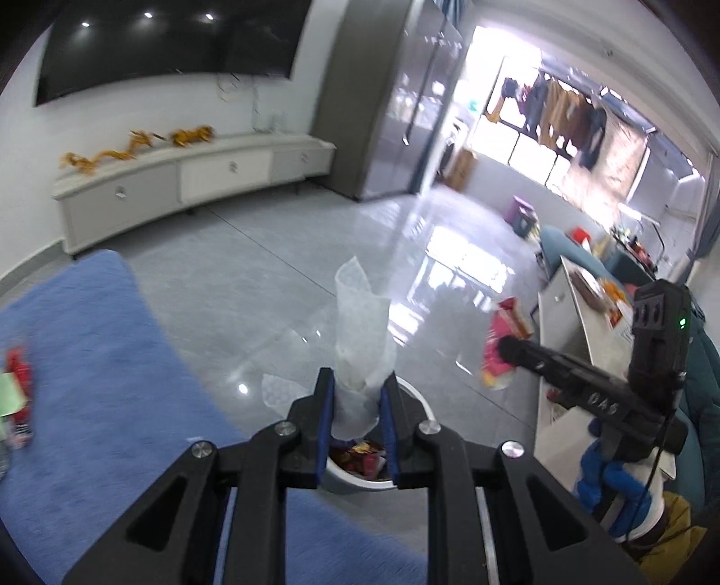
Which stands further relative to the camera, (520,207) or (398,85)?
(520,207)

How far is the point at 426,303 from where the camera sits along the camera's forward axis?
1.275 meters

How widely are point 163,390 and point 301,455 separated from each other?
0.232 meters

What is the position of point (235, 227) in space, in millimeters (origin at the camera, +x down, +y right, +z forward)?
(-410, -651, 1351)

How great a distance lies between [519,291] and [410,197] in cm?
144.6

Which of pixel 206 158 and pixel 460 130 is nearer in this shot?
pixel 206 158

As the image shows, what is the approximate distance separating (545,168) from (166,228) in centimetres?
419.2

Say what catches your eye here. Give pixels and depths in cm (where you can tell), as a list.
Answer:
- crumpled white tissue [360,333]: 10.4 cm
- blue rug [104,360]
- white bin [407,392]

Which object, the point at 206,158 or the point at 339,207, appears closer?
the point at 206,158

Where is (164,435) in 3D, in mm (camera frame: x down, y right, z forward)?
(120, -174, 185)

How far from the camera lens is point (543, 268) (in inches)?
92.11

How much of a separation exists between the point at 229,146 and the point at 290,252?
0.710 metres

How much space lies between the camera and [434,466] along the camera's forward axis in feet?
0.211

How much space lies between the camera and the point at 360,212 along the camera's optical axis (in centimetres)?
190.4

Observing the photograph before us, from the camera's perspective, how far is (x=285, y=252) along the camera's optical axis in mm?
1292

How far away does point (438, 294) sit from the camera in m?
1.372

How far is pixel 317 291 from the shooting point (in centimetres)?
113.5

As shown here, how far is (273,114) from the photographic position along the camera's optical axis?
152.6 cm
